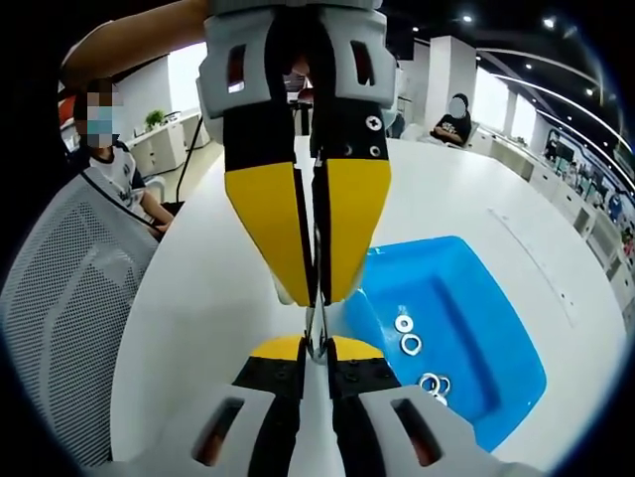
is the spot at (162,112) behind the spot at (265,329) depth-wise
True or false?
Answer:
True.
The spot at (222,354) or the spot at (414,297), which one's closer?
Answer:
The spot at (222,354).
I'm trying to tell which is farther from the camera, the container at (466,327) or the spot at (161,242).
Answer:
The spot at (161,242).
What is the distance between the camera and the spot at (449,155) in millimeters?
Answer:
570 mm.
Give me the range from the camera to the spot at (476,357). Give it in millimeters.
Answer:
123 mm.
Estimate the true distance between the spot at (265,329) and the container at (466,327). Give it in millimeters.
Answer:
179 mm.
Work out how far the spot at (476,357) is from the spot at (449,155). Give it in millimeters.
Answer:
671 mm.
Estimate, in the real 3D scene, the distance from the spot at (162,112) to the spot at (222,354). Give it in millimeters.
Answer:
3953 mm.
